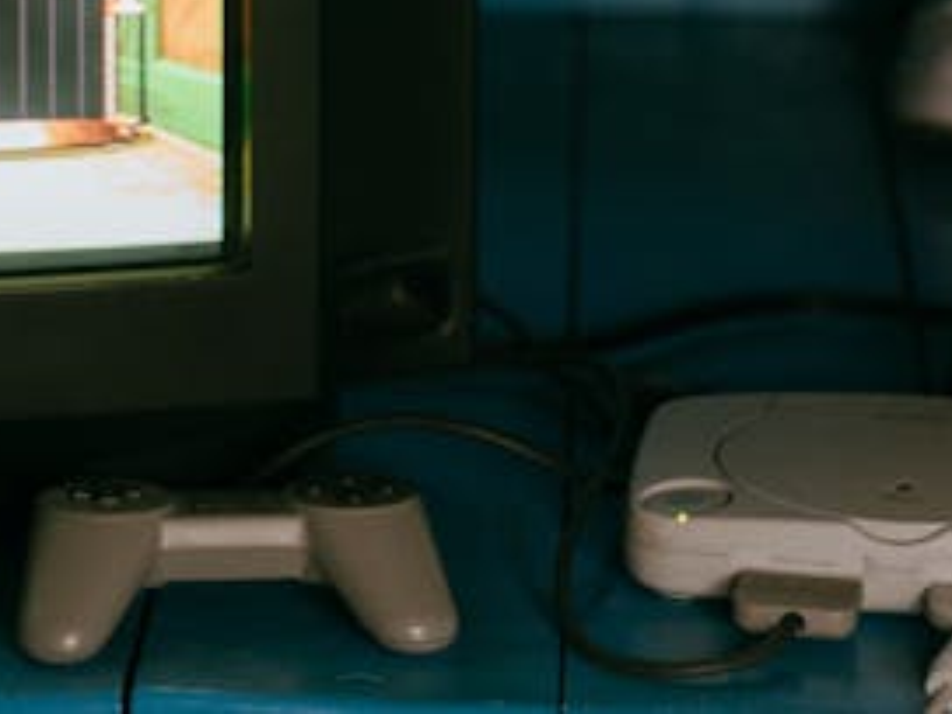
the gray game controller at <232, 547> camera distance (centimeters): 197.4
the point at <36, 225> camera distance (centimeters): 197.0
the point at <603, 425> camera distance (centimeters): 215.6
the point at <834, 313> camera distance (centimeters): 228.6
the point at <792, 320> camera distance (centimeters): 228.3
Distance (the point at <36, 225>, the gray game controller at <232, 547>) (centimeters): 13.7
